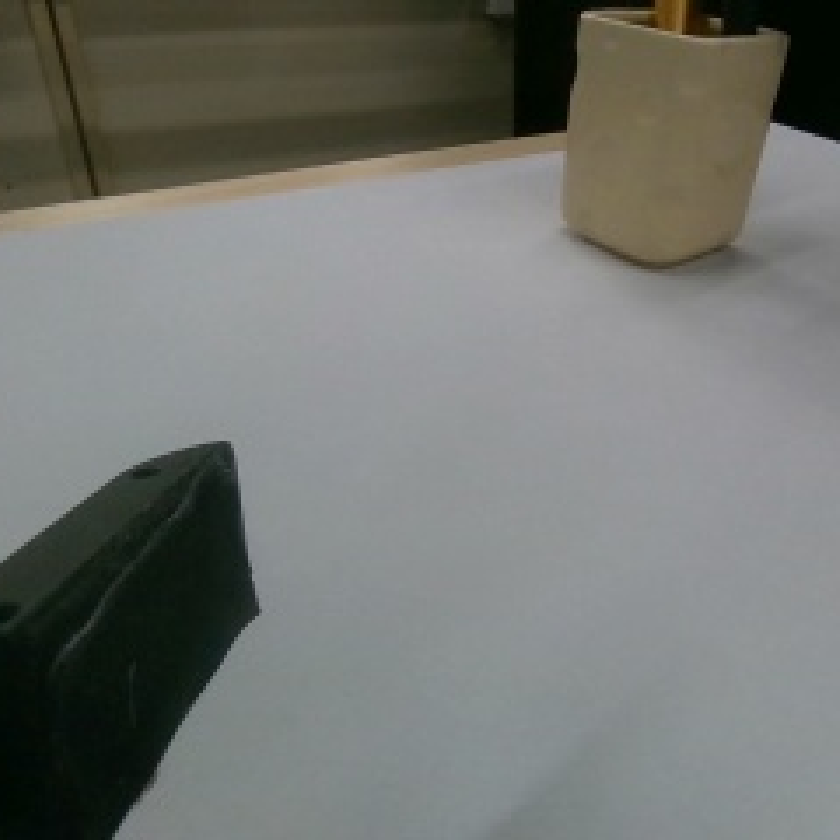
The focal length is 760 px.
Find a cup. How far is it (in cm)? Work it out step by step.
Location: (677, 131)
Endpoints: (567, 121), (765, 144)
Size in the image = √((765 − 567)² + (144 − 121)²) = 199 px
Real size ≈ 9.9 cm
Depth = focal length × real size / size in the image = 760 × 9.9 / 199 = 37.8 cm
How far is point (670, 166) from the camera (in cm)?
35.5
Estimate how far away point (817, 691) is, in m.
0.185
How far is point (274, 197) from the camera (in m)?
0.432
